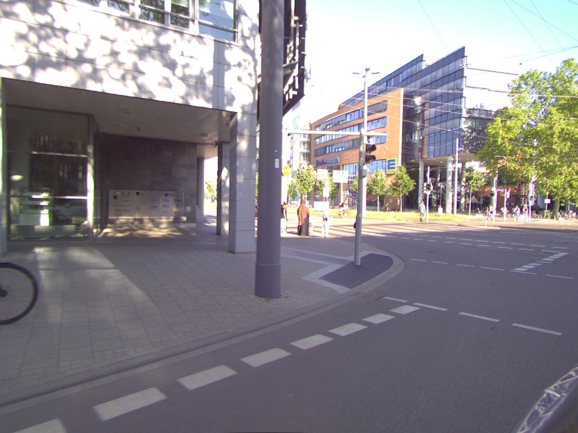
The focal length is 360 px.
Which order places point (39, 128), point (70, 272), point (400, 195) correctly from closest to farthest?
1. point (70, 272)
2. point (39, 128)
3. point (400, 195)

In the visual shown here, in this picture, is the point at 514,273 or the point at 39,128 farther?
the point at 39,128

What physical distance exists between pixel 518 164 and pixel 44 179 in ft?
184

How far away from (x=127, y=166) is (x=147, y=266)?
11.2 meters

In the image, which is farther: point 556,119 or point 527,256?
point 556,119

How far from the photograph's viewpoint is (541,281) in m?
7.82

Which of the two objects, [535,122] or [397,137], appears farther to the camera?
[397,137]

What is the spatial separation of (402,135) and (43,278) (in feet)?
240

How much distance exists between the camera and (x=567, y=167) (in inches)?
2016

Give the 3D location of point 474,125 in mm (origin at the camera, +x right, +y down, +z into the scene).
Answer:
(30170, -14299, 60320)

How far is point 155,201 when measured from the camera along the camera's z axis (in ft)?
58.1

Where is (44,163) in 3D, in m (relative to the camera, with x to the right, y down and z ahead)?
(-10.85, -2.25, 15.27)

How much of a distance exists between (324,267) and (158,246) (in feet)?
15.7

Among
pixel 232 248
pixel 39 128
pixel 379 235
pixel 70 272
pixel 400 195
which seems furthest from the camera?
pixel 400 195

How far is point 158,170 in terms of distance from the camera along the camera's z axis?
700 inches

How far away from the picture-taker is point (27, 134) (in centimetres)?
1400

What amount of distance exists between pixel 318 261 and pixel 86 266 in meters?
5.46

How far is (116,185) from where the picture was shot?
16809mm

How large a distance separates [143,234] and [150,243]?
2.57 metres

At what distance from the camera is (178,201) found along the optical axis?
60.0 feet

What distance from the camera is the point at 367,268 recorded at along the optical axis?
357 inches

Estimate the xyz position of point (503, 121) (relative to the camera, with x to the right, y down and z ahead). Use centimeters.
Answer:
(2845, -1229, 4952)

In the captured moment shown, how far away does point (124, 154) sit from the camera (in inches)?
666
